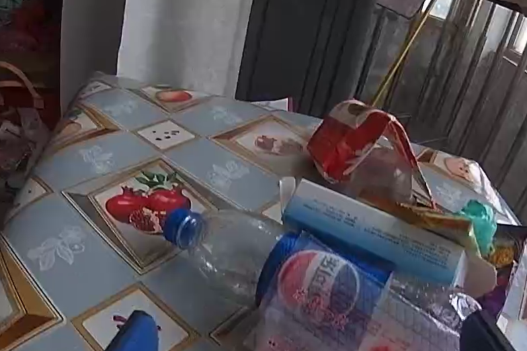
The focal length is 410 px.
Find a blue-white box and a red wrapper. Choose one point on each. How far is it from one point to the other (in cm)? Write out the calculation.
Blue-white box: at (371, 233), depth ~ 28.7 cm
Red wrapper: at (358, 147), depth ~ 42.2 cm
Gap in the image plane ~ 8.1 cm
Depth gap = 42.2 - 28.7 = 13.5 cm
Distance = sqrt(gap in the image plane**2 + depth gap**2) = sqrt(8.1**2 + 13.5**2) = 15.7 cm
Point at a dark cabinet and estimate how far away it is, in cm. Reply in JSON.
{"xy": [310, 19], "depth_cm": 104.7}
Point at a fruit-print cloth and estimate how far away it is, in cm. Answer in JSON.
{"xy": [89, 282], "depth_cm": 28.6}
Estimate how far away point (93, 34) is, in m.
0.830
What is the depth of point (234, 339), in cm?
28.6
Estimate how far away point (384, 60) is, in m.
1.757
